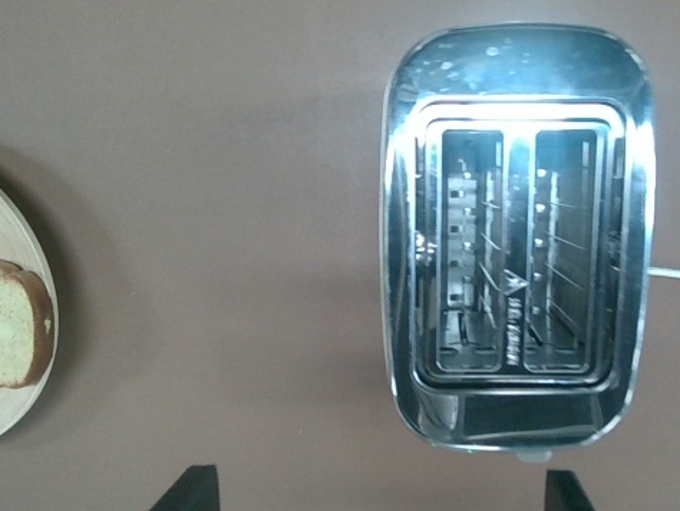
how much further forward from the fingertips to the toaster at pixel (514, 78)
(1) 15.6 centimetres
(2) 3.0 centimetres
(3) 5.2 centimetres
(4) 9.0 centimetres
(1) 15.6 centimetres
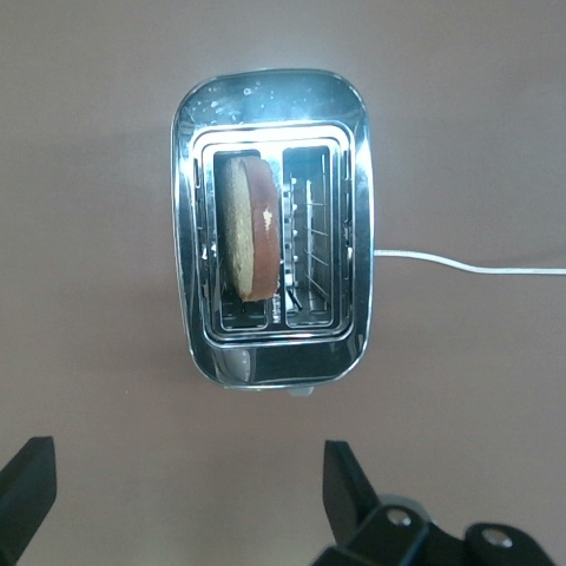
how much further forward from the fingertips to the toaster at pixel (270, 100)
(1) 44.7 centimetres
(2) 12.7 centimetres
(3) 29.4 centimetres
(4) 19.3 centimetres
(4) 19.3 centimetres
